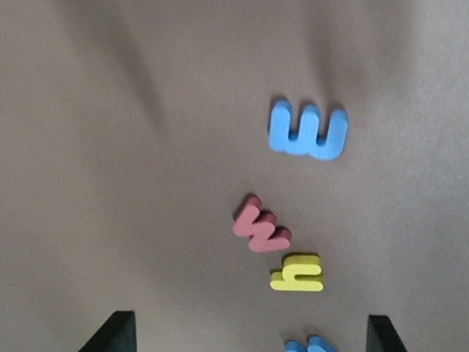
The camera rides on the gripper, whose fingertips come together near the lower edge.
Getting the TCP in line with the blue m-shaped letter at (303, 142) takes 2.3 cm to the right and 7.7 cm up.
The remaining forward travel before the fingers are even with the blue m-shaped letter at (303, 142) is 4.5 cm.
